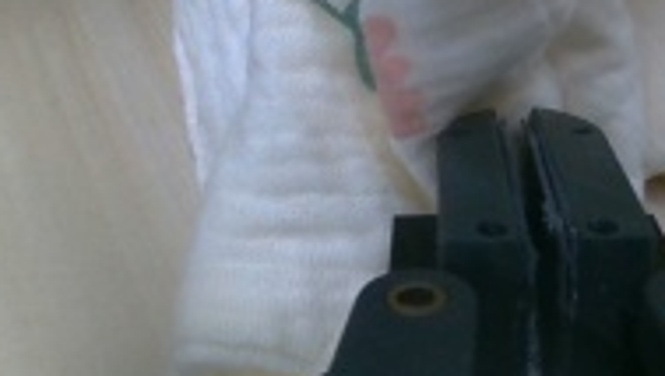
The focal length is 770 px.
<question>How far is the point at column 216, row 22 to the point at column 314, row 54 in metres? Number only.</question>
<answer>0.031</answer>
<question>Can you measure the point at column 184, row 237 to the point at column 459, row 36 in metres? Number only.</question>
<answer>0.060</answer>
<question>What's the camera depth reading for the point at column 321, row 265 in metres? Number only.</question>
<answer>0.098</answer>
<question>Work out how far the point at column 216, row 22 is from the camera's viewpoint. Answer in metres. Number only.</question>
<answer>0.131</answer>
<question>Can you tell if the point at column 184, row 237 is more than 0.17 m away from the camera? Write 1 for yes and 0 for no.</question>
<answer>0</answer>
